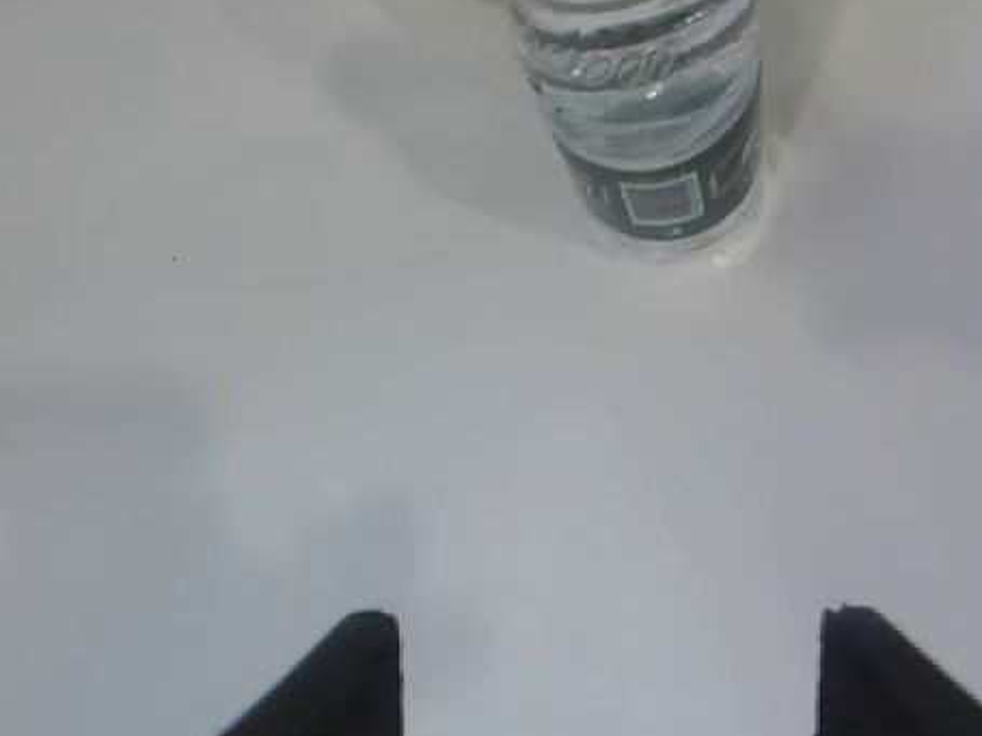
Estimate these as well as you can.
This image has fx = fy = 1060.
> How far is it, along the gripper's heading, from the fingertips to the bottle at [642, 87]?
15.0 cm along the approach axis.
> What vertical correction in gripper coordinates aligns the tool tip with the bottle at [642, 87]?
It's 5.3 cm up.
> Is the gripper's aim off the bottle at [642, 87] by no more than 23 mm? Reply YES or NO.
NO.
